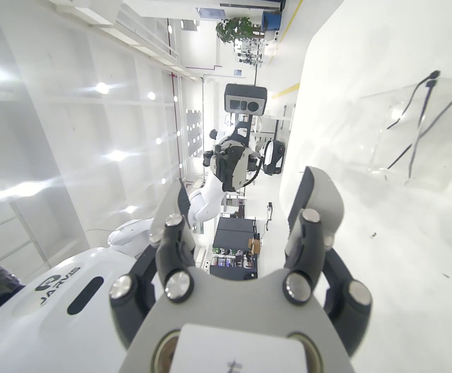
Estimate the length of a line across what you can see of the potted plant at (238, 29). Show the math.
Actual size ~ 109.8 cm
Edge pixels: (216, 32), (254, 27)
Size in the image = sqrt((254 - 216)**2 + (32 - 27)**2) = 38 px
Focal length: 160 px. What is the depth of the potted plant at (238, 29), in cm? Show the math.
Distance from the camera = focal length * actual size / size in the image = 160 * 109.8 / 38 = 462.3 cm
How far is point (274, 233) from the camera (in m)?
3.355
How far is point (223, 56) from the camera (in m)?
6.197
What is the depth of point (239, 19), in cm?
426.6
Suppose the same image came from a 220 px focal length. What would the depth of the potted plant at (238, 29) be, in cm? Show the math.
Distance from the camera = focal length * actual size / size in the image = 220 * 109.8 / 38 = 635.7 cm
